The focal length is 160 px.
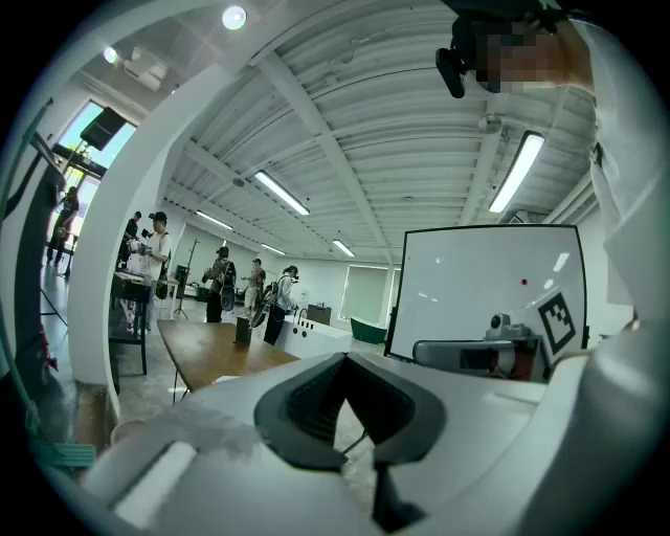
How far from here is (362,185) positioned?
90.25 inches

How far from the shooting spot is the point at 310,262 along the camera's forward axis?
5.290m

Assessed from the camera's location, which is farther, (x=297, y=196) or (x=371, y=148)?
(x=297, y=196)

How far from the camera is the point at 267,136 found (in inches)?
63.22

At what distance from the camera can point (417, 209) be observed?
8.278 ft

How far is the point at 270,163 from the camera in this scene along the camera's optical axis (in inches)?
81.92

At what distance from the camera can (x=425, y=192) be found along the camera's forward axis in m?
2.067

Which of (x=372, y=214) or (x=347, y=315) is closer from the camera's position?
(x=372, y=214)

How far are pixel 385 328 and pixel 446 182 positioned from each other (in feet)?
13.161

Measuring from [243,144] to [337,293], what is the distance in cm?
431.9

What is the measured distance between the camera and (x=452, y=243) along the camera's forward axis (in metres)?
0.883

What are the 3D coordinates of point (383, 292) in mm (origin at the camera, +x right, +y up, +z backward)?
(1366, -667, -4651)

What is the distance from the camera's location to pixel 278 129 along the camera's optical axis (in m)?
1.496

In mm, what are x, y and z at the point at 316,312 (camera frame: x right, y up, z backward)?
(-711, -1369, -5024)

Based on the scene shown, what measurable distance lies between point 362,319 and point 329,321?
41.96 inches

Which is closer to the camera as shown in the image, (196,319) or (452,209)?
(452,209)

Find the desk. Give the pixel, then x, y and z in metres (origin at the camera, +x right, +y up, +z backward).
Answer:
(209, 351), at (-0.628, -0.395, -0.596)

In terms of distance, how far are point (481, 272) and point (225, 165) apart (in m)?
3.541

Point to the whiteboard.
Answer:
(487,283)
